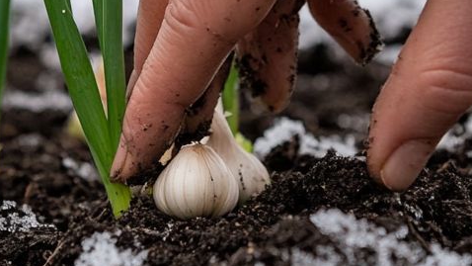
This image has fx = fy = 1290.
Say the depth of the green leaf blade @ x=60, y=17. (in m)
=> 0.331
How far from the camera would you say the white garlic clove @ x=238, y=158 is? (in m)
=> 0.340
